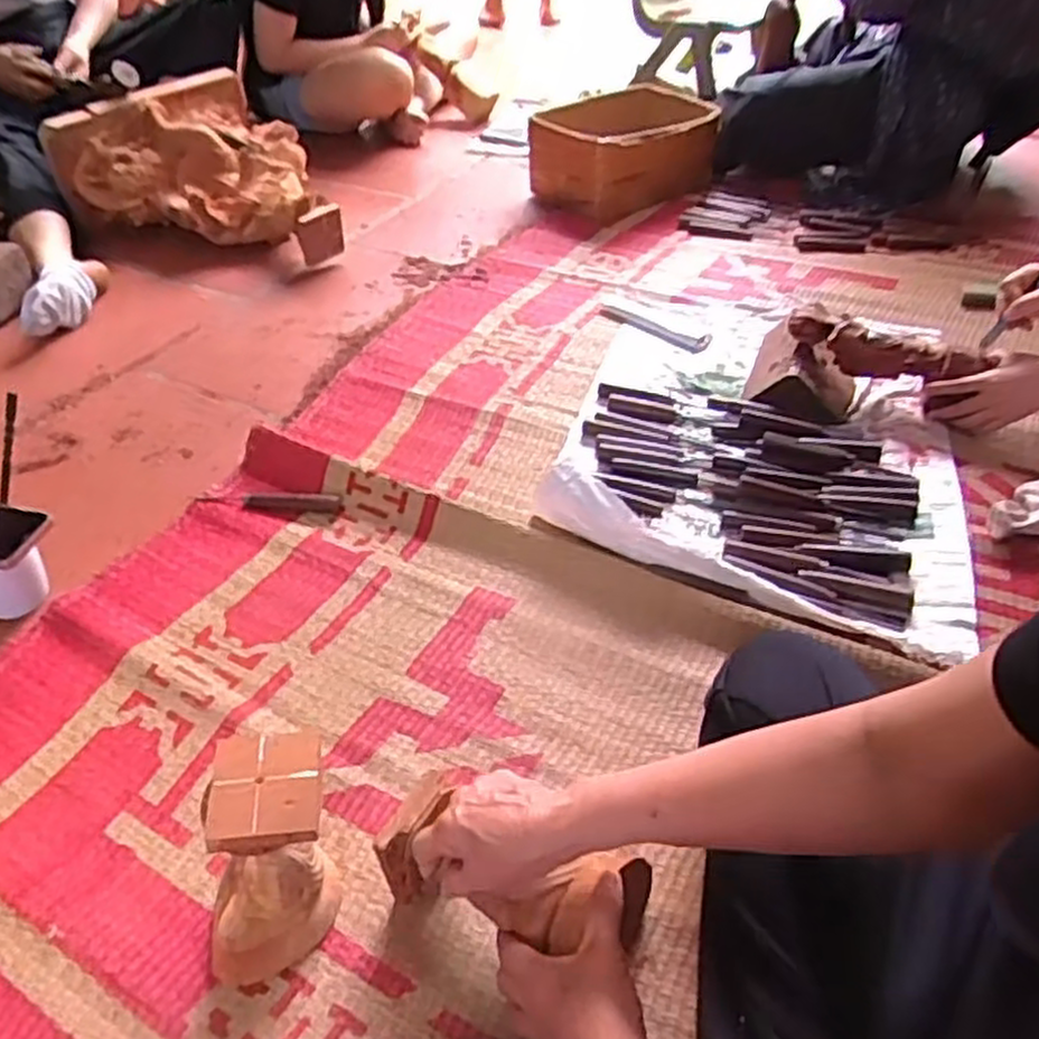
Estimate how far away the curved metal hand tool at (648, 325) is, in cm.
129.6
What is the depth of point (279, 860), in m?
0.55
